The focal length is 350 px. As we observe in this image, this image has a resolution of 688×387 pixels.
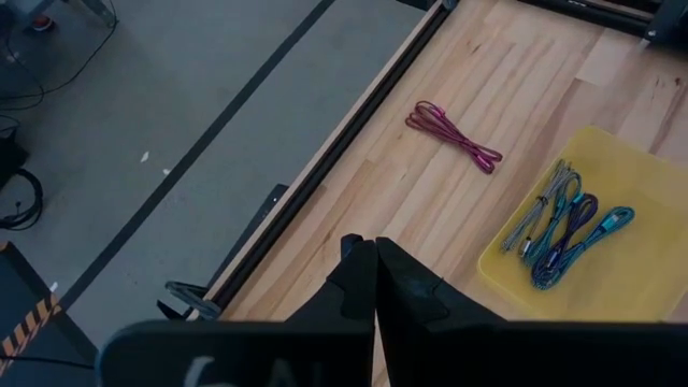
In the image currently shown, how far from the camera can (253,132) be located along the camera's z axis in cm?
166.5

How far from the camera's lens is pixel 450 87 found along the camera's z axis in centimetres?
59.9

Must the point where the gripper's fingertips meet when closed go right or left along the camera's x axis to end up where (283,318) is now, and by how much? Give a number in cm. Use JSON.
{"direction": "left", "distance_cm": 10.3}

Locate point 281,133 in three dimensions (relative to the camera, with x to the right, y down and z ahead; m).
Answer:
(-0.306, -0.296, 1.632)

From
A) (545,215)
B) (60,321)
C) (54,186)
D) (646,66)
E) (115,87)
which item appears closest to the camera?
(545,215)

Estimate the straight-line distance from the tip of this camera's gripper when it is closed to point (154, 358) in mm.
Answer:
81

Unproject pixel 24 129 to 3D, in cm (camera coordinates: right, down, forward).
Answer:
(-184.0, -38.5, 196.5)

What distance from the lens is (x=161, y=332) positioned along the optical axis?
34 mm

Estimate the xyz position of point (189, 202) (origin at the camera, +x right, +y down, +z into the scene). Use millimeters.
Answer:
(-720, 26, 1592)

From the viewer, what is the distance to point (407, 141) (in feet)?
1.893

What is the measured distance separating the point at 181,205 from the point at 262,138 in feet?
1.599

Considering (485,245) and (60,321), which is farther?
(60,321)

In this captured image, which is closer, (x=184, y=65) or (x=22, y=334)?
(x=22, y=334)

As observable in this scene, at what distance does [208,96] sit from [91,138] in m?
0.681

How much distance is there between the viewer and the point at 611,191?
48.8 centimetres

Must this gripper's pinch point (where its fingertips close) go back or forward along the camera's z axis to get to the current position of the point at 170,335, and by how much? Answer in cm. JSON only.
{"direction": "back", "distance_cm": 7.6}

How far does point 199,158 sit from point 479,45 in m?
1.417

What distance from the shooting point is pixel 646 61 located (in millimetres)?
550

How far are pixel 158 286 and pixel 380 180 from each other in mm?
1317

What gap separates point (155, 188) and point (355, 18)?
1318 millimetres

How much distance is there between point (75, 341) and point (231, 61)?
4.899 ft

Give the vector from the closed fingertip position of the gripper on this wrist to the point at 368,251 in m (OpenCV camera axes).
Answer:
(-0.004, -0.005, -0.017)

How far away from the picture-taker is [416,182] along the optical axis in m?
0.549

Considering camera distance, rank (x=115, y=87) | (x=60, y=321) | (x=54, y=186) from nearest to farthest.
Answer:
(x=60, y=321), (x=54, y=186), (x=115, y=87)

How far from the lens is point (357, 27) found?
1.782m

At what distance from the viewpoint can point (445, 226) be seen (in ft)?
1.693

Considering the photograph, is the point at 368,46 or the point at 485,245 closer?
the point at 485,245
